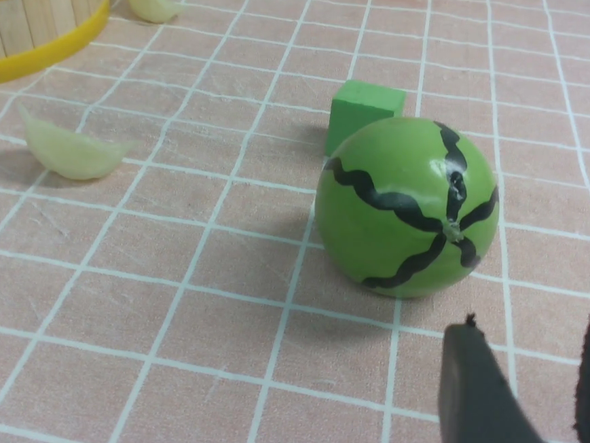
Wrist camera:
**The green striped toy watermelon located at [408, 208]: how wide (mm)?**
about 64 mm

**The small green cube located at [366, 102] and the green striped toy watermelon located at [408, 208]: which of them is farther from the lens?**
the small green cube

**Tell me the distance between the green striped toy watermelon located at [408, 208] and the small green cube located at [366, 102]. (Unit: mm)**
about 86 mm

